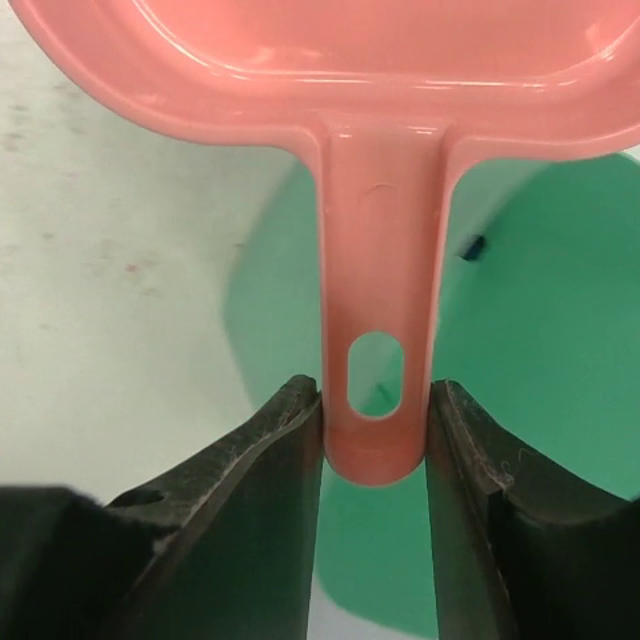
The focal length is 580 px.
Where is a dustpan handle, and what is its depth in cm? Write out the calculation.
Location: (383, 172)
Opposite edges: (323, 305), (435, 305)
Size in pixels = 435 - 323 = 112 px
Actual size ≈ 2.4 cm
Distance from the camera = focal length · actual size / size in pixels = 580 · 2.4 / 112 = 12.4 cm
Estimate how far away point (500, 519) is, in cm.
6.8
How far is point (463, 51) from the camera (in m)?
0.121
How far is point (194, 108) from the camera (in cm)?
11.1
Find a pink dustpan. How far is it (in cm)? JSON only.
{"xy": [403, 90], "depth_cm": 12.2}
